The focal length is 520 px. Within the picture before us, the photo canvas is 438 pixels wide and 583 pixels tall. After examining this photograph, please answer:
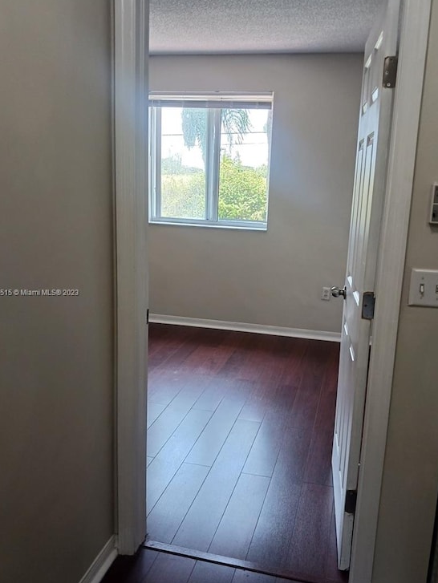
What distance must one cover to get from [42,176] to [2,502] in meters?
0.80

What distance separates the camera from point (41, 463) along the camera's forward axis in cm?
141

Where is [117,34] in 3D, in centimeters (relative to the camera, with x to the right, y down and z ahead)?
(-31, -78, 158)

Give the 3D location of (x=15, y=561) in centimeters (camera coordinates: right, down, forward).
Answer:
(-52, 69, 133)

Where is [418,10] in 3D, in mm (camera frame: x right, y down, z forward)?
(531, -748, 1366)

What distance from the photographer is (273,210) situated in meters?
4.37

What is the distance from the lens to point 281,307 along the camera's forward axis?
4.49 meters

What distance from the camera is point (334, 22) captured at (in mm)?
3189

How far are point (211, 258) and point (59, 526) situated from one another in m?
3.24

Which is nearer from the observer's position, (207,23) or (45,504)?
(45,504)

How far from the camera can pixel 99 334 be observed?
1.68 meters

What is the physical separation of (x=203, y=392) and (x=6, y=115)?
2.47 meters

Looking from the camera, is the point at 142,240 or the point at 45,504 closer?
the point at 45,504

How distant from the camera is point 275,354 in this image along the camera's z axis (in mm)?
4098

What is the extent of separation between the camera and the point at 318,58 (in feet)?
13.3

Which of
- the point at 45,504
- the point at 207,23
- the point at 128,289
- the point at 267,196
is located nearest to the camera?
the point at 45,504

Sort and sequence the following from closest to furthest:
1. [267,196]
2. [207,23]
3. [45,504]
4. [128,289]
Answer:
1. [45,504]
2. [128,289]
3. [207,23]
4. [267,196]

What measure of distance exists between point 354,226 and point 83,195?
3.71 ft

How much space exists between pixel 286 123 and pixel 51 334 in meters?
3.32

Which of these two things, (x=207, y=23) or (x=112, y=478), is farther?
(x=207, y=23)

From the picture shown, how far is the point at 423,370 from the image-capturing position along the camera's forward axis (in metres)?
1.55

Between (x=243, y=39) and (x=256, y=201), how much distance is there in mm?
1305

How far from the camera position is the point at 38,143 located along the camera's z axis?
127 cm
